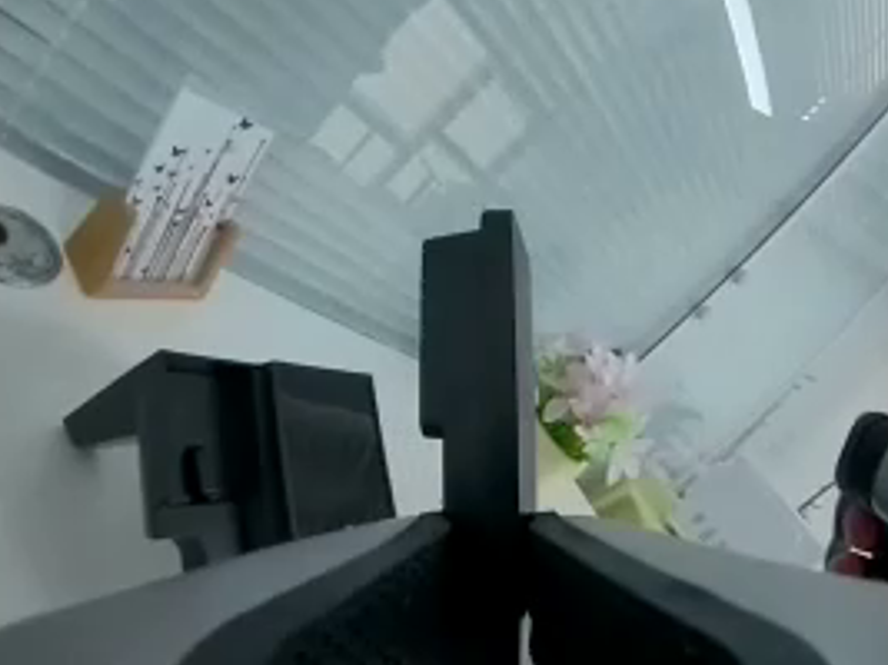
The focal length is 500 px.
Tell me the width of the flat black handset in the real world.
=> roughly 1.0 inches
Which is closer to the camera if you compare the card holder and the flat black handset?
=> the flat black handset
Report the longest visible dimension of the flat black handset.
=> roughly 2.7 inches
